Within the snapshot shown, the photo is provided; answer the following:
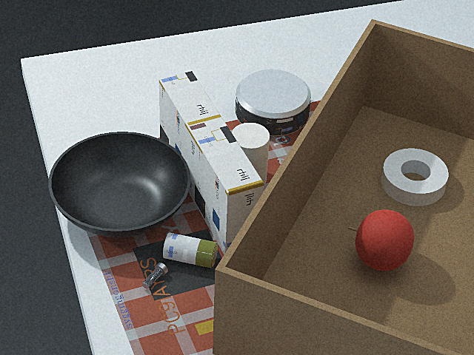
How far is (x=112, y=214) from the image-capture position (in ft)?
3.642

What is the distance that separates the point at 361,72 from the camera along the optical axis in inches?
46.43

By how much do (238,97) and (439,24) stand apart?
32.4cm

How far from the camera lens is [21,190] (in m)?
2.092

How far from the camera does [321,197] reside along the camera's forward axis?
1.140 metres

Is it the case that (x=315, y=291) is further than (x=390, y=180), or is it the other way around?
(x=390, y=180)

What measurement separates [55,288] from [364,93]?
881 millimetres

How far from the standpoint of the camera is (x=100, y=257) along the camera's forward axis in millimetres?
1073

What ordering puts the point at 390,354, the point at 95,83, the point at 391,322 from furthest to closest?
the point at 95,83 → the point at 391,322 → the point at 390,354

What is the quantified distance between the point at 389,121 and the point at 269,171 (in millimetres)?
162

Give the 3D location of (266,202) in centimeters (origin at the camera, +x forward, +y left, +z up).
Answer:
(97.2, -2.6, -2.2)

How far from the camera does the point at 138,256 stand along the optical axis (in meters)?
1.076

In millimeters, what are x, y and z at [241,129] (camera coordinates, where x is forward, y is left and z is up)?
(1121, -4, 50)

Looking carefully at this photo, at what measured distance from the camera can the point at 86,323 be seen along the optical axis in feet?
3.372

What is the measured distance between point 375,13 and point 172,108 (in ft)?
1.288

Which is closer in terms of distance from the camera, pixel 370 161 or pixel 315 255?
pixel 315 255

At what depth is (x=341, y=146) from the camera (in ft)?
3.929
